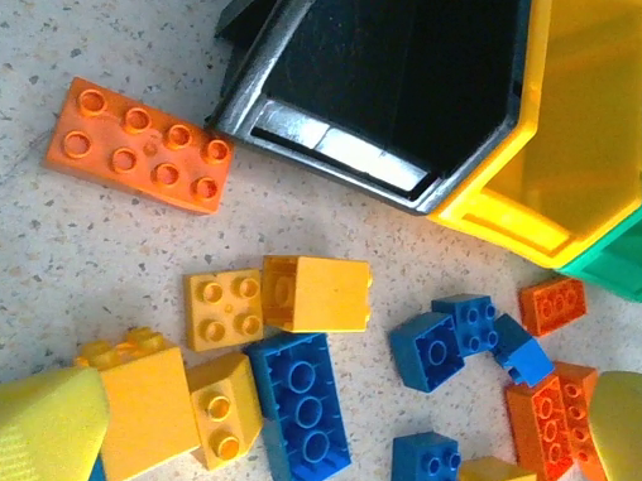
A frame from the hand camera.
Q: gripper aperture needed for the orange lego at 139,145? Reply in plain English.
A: 1.3 in or so.
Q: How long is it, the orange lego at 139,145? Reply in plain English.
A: Roughly 2.5 in at its longest.
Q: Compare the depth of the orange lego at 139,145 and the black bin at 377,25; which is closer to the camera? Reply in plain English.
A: The orange lego, I think.
